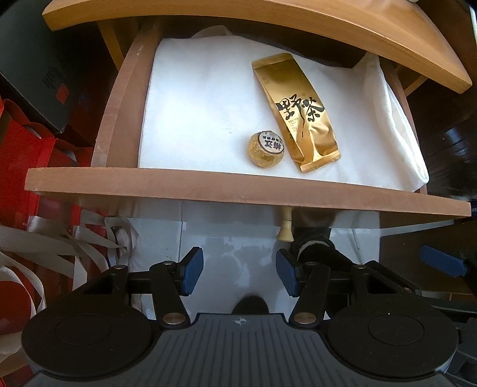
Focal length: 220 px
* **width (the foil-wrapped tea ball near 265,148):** 36 mm
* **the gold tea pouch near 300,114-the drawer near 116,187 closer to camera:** The drawer
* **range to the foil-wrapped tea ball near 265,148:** 211 mm
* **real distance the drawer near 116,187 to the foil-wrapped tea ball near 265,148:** 151 mm
